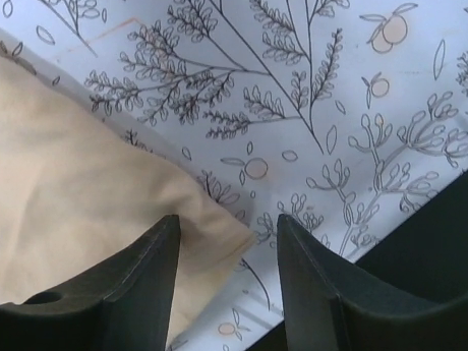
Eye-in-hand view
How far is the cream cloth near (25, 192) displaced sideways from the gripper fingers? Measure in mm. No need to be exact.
Left by 77 mm.

